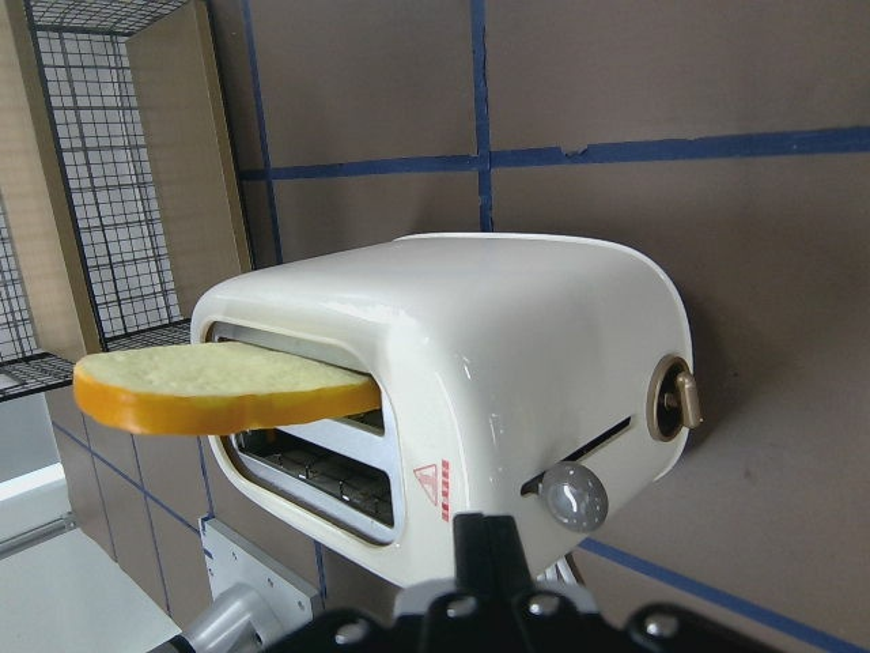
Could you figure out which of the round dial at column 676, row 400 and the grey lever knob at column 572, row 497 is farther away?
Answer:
The round dial lies farther out.
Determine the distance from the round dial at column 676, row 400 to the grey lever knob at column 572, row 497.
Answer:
Close to 9.7 centimeters.
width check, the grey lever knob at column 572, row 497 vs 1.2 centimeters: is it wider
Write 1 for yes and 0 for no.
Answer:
1
